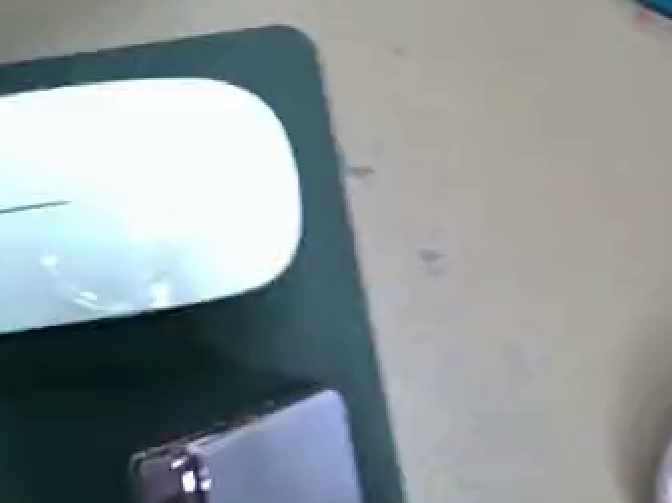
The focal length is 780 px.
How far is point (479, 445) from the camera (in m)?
0.232
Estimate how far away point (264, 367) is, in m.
0.220
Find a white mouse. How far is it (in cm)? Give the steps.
Position in the image: (69, 204)
Edges: (54, 90), (86, 321)
Apparent size = √((86 − 54)² + (321 − 90)²) = 233 px
Real size ≈ 5.6 cm
Distance from the camera = focal length × real size ÷ apparent size = 780 × 5.6 ÷ 233 = 18.7 cm
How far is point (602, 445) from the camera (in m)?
0.239
